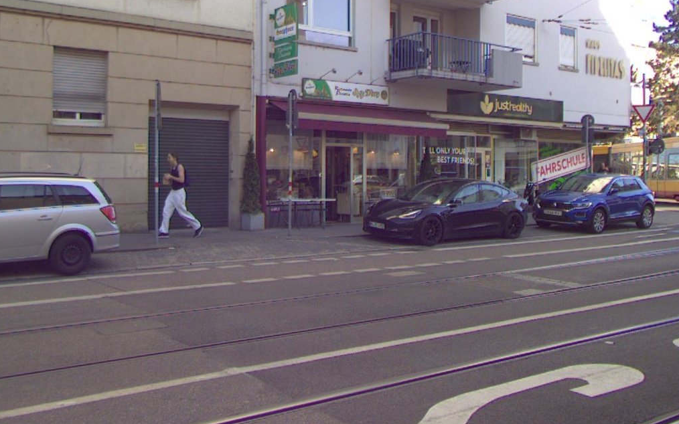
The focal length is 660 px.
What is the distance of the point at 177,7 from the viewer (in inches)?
588

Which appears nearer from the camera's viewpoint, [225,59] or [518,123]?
[225,59]

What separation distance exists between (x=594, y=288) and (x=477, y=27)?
48.3ft

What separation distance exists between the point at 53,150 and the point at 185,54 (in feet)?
12.3

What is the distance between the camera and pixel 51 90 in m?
13.5

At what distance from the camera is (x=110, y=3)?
13.9 meters

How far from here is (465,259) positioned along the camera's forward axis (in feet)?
36.7

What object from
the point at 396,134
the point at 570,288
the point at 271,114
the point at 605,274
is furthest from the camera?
the point at 396,134

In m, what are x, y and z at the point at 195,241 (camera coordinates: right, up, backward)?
(-2.94, -0.57, -13.26)

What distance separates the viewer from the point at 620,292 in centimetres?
824

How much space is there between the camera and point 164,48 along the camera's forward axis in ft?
48.4

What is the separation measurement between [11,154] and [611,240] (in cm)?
1269

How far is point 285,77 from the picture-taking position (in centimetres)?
1700

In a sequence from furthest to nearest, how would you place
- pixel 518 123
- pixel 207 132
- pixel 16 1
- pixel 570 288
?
pixel 518 123, pixel 207 132, pixel 16 1, pixel 570 288

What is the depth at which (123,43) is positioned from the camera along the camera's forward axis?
14170mm

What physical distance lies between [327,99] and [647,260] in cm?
945

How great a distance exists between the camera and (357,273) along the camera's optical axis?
9491 mm

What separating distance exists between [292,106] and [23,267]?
8171mm

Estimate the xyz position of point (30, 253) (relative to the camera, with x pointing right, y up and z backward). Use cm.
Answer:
(-470, -62, -971)

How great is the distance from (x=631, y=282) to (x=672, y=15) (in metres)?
59.6

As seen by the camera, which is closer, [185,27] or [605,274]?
[605,274]

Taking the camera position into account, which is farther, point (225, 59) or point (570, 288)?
point (225, 59)

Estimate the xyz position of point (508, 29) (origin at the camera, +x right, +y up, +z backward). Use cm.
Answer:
(572, 601, -2263)
